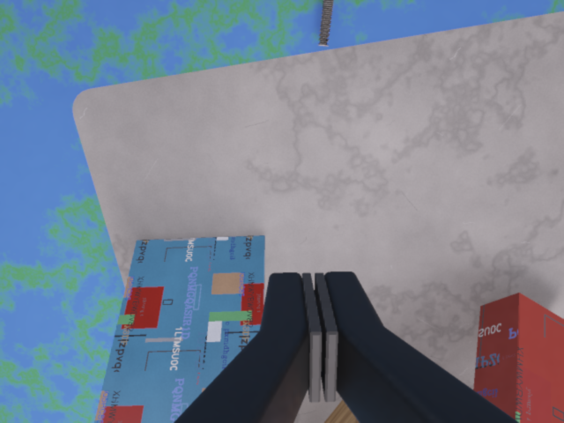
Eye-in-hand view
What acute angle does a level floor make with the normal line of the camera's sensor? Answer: 71°.
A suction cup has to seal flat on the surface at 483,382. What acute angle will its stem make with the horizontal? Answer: 0°.
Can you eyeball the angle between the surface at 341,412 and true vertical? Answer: 0°.
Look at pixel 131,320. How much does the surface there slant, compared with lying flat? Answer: 57°.
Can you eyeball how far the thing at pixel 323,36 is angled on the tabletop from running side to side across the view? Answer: 84°.
